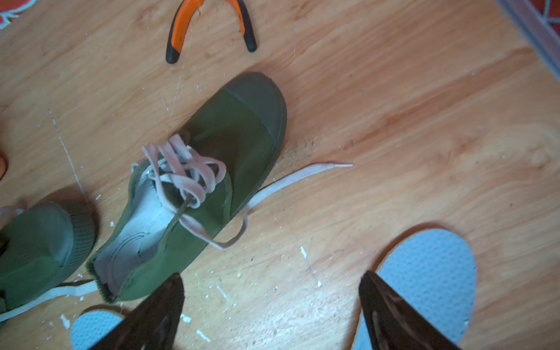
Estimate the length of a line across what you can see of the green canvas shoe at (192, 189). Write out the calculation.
True span ≈ 23.0 cm
Edge pixels: (87, 264), (285, 124)
Span in pixels = √((285 − 87)² + (264 − 124)²) = 242 px
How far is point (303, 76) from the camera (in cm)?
23.9
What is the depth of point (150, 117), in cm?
27.4
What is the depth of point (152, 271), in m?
0.186
